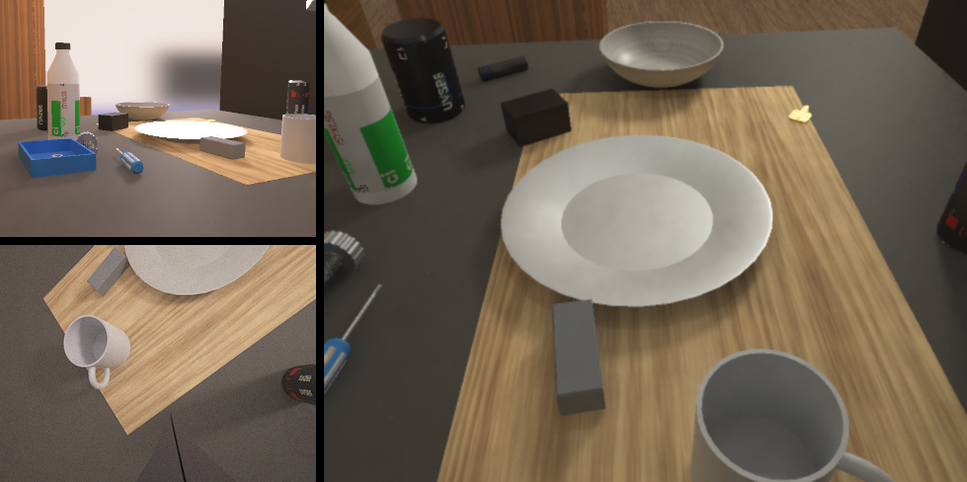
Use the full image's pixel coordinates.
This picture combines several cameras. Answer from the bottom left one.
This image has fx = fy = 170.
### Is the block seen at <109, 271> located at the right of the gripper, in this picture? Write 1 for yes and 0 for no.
0

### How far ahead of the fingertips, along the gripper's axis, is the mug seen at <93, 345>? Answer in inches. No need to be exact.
9 inches

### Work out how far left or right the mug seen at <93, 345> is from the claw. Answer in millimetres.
Left: 133 millimetres

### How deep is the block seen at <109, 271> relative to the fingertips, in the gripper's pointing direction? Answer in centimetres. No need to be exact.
24 centimetres

